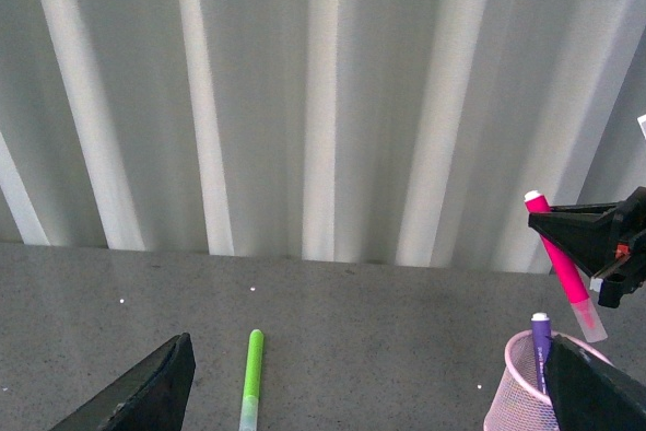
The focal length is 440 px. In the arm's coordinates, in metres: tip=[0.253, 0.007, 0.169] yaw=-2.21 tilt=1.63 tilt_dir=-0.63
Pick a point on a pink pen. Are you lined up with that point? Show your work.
Pink pen: pixel (536, 202)
Going straight down, the gripper lands: below the picture
Gap right in the picture ≈ 0.146 m
Gap up in the picture ≈ 0.221 m
Picture right, in the arm's axes = (cos(yaw), sin(yaw)) = (cos(-2.21), sin(-2.21)) = (-0.597, -0.803)
Picture up, in the arm's axes = (-sin(yaw), cos(yaw)) = (0.803, -0.597)
Move = gap right × picture right + gap up × picture up = 0.146 × (-0.597, -0.803) + 0.221 × (0.803, -0.597) = (0.090, -0.249) m
New position = tip + move = (0.253, 0.007) + (0.090, -0.249) = (0.343, -0.242) m
Length of the move = √(0.090² + (-0.249)²) = 0.265 m
Lined up (within 0.02 m)? 0.265 ≥ 0.02, so no
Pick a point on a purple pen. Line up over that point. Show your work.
Purple pen: pixel (540, 319)
Going straight down, the gripper lands: below the picture
Gap right in the picture ≈ 0.181 m
Gap up in the picture ≈ 0.232 m
Picture right, in the arm's axes = (cos(yaw), sin(yaw)) = (cos(-2.21), sin(-2.21)) = (-0.597, -0.803)
Picture up, in the arm's axes = (-sin(yaw), cos(yaw)) = (0.803, -0.597)
Move = gap right × picture right + gap up × picture up = 0.181 × (-0.597, -0.803) + 0.232 × (0.803, -0.597) = (0.078, -0.284) m
New position = tip + move = (0.253, 0.007) + (0.078, -0.284) = (0.331, -0.277) m
Length of the move = √(0.078² + (-0.284)²) = 0.295 m
Already lined up (within 0.02 m)? 0.295 ≥ 0.02, so no
